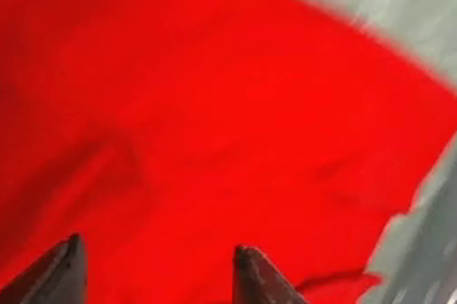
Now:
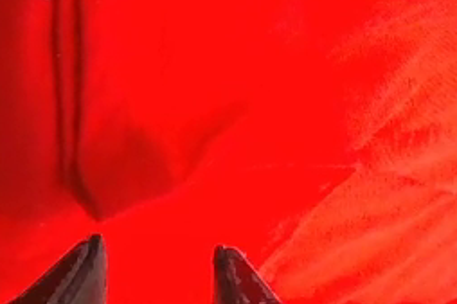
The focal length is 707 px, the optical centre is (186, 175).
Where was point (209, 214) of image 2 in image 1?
hidden
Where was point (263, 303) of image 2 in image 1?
on the gripper
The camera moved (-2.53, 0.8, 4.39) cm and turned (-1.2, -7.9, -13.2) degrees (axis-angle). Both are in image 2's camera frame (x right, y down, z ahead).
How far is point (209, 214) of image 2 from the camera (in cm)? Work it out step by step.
Same point in image 1: hidden, so can't triangulate
Estimated depth ≈ 19.9 cm
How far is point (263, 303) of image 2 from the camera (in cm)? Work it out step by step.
Same point in image 1: it moves with the camera, so can't triangulate
Estimated depth ≈ 10.7 cm
